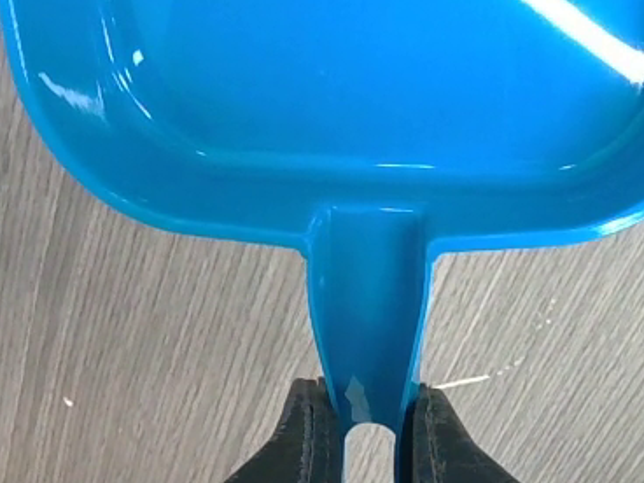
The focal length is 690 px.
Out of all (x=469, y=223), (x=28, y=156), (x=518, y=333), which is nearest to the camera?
(x=469, y=223)

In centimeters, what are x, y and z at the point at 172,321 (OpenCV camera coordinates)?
(-4.5, 2.5, 21.4)

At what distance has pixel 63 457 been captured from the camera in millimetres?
232

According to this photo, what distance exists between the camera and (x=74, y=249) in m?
0.204

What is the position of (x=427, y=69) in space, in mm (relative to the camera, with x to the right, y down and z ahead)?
(19, -30, 122)

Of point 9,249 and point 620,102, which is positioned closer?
point 620,102

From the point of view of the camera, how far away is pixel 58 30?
0.117m

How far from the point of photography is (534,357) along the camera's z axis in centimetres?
22.2

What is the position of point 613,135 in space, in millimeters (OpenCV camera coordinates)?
(51, -19, 118)

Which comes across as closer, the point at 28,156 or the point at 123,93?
the point at 123,93

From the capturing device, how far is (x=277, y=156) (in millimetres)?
129

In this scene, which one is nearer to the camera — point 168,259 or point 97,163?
point 97,163

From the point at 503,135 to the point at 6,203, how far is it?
14.1cm

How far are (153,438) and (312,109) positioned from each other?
14.7cm

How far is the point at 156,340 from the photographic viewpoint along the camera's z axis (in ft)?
0.710

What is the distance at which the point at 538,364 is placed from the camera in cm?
22.3

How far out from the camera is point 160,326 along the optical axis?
214 millimetres

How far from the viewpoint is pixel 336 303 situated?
0.120 metres

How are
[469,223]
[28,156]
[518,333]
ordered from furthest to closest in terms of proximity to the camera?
[518,333] > [28,156] > [469,223]

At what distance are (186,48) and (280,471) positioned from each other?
0.249 feet

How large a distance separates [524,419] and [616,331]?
0.044 metres
